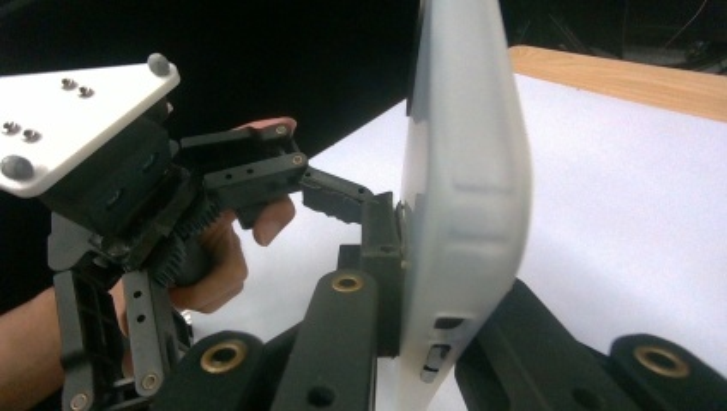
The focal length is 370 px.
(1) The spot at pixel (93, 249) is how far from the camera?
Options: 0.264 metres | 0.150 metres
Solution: 0.150 metres
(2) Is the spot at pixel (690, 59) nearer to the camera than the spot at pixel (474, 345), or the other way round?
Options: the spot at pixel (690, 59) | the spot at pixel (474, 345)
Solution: the spot at pixel (474, 345)
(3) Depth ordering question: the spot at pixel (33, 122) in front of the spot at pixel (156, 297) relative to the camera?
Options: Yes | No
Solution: Yes
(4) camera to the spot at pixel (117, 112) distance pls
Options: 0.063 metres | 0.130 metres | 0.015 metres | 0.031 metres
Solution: 0.130 metres
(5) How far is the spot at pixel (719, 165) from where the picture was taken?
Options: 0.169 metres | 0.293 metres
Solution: 0.293 metres
